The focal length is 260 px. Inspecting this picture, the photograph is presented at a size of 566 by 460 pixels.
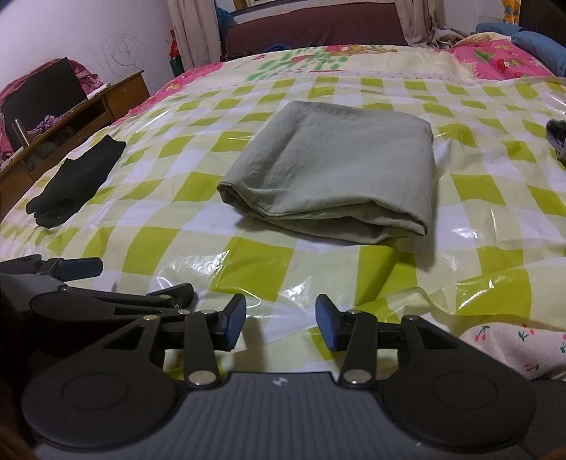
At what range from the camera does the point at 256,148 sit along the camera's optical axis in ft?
0.81

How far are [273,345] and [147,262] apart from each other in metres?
0.14

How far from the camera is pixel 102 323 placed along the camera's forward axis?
0.321 ft

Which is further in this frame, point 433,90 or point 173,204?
point 433,90

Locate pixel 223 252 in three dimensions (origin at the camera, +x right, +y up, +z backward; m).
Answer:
(-0.045, -0.015, -0.210)

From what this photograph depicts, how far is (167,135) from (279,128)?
1.003ft

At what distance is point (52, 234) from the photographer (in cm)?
33.7

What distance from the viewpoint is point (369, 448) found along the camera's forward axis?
3.4 cm

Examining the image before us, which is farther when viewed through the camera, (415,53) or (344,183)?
(415,53)

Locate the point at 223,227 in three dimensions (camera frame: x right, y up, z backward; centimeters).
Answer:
(-5.1, 0.7, -23.8)

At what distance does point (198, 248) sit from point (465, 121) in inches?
16.59

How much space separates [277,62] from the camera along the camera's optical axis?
864 millimetres

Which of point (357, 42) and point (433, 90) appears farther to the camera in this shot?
point (357, 42)

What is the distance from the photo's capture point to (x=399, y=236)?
174mm

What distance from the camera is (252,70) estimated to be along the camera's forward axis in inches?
31.98

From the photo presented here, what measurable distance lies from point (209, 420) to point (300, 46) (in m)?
2.34

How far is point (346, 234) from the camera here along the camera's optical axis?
20.2 cm

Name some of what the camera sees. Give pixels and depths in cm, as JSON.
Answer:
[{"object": "wooden bedside cabinet", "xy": [70, 116], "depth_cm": 102.6}]
